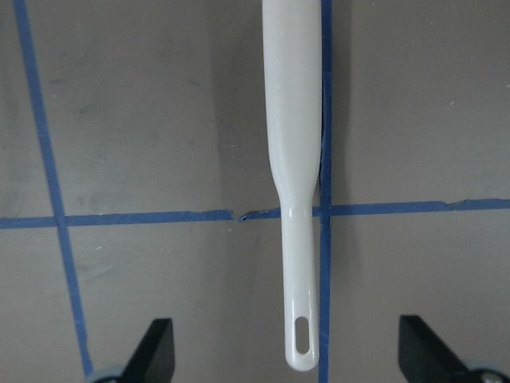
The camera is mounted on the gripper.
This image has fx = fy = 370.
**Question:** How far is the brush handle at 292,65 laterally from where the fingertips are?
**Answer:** Right by 1.2 cm.

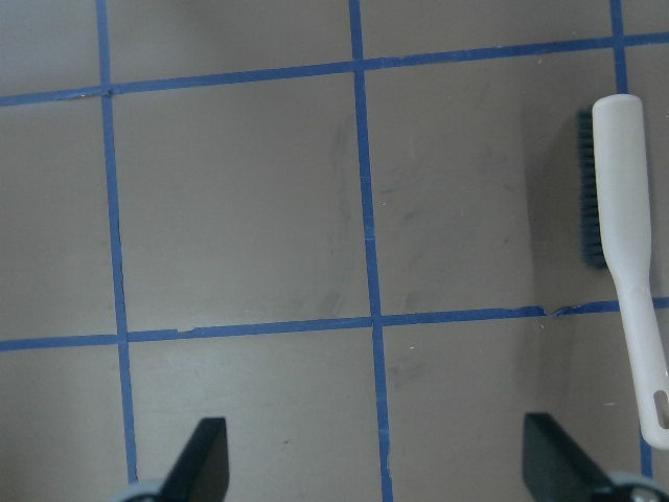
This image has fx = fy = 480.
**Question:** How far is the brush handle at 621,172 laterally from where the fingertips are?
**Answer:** Right by 21.7 cm.

